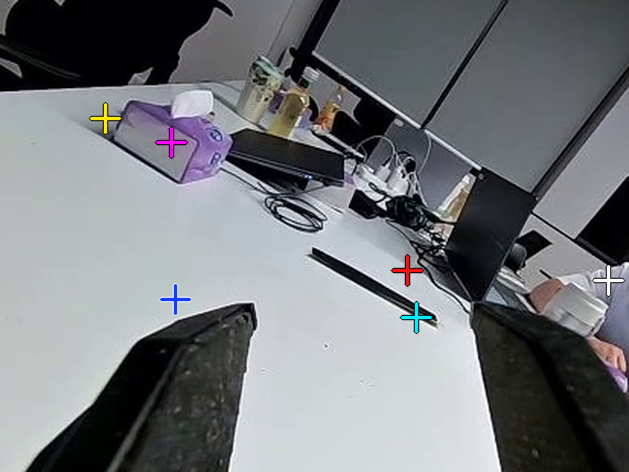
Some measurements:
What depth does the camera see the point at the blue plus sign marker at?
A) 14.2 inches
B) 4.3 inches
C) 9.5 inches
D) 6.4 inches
A
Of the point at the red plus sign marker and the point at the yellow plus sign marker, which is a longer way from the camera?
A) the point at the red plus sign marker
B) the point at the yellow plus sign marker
A
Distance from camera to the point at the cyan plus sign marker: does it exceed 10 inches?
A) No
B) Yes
B
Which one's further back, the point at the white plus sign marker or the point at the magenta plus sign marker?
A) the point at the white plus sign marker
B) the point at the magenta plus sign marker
A
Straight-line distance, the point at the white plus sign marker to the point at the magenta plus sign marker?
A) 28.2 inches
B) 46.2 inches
B
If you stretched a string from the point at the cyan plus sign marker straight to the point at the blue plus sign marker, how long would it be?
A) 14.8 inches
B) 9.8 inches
A
